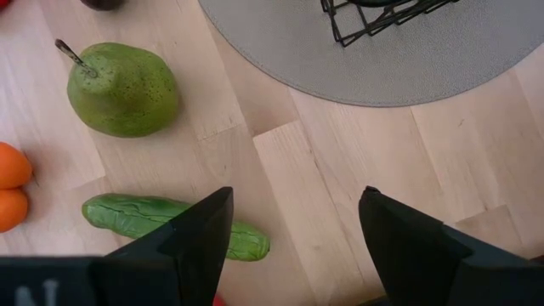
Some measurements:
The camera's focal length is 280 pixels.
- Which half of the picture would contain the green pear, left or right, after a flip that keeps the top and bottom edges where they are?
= right
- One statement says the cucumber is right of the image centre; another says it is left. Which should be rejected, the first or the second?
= the first
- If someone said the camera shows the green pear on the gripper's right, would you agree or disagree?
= disagree
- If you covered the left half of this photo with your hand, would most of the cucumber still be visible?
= no
